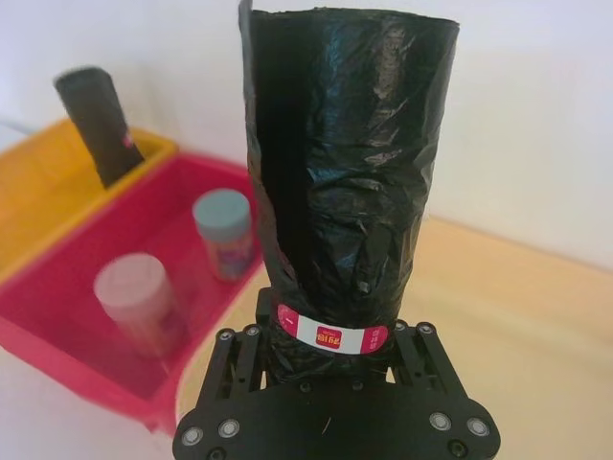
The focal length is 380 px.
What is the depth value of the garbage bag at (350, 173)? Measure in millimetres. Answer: 85
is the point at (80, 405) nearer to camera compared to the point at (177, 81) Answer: yes
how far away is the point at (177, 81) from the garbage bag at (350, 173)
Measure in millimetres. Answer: 361
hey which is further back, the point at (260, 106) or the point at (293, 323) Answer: point at (293, 323)
